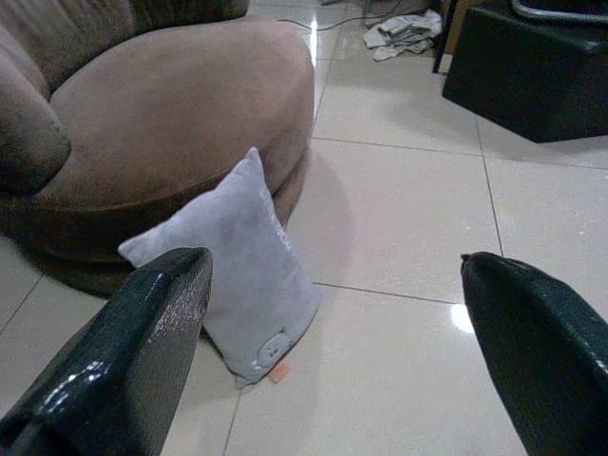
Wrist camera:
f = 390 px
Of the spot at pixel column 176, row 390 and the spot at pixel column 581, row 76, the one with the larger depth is the spot at pixel column 581, row 76.
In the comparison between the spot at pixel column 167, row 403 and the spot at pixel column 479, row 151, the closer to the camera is the spot at pixel column 167, row 403.
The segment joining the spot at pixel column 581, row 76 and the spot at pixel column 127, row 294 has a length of 1346mm.
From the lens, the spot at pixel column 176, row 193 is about 608mm away.
